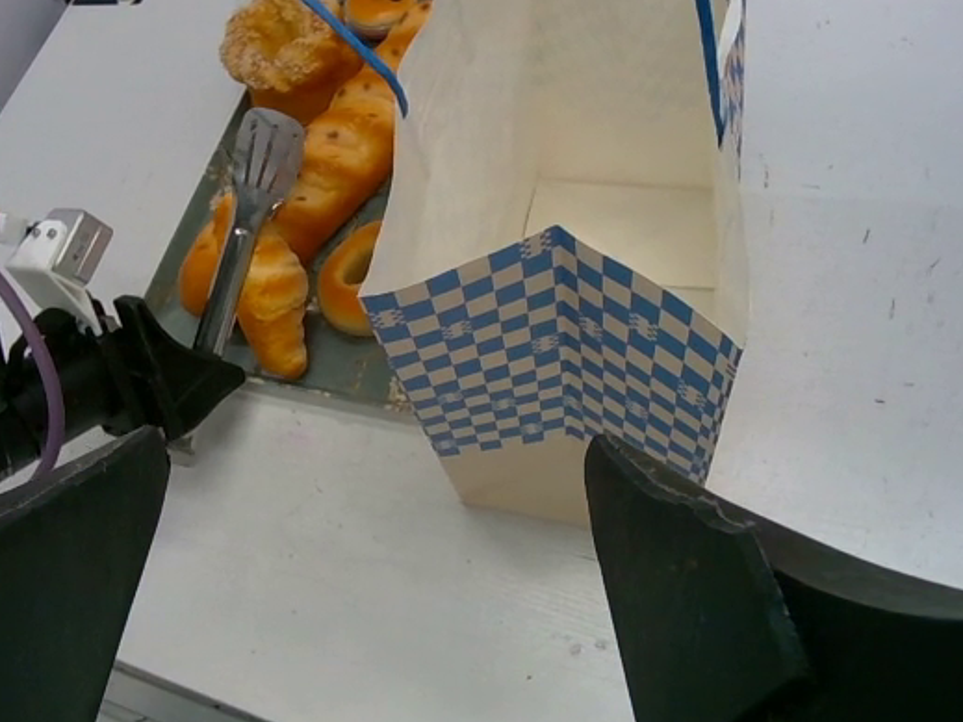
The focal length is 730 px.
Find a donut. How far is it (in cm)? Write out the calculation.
Pixel: (342, 275)
Opposite edges: (343, 331), (350, 237)
Apparent size = √((350 − 343)² + (331 − 237)²) = 94 px
Real size ≈ 7.6 cm
Depth = focal length × real size ÷ apparent size = 730 × 7.6 ÷ 94 = 59.0 cm
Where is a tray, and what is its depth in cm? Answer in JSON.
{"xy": [347, 368], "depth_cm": 56.8}
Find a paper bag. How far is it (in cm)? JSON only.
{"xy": [557, 290], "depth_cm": 28.3}
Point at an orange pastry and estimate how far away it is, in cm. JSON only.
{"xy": [281, 49], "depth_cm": 63.0}
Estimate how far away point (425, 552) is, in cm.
49.5
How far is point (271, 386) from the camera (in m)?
0.58
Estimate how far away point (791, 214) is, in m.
0.53
